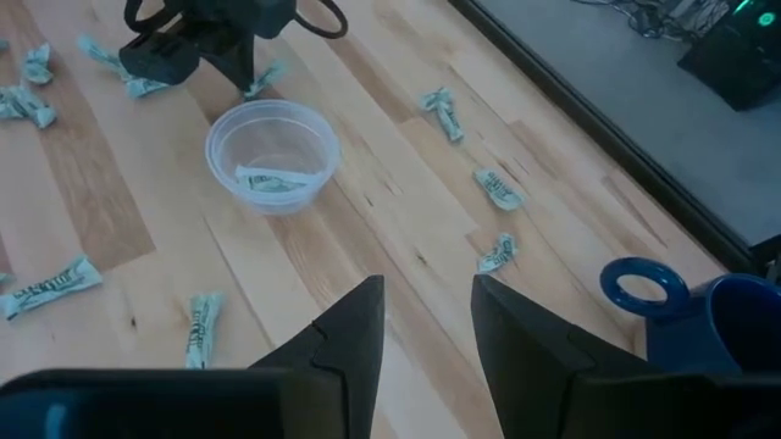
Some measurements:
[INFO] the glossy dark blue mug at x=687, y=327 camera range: 12.2 in
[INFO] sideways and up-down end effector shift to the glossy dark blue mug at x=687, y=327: right by 8.7 in; down by 5.2 in
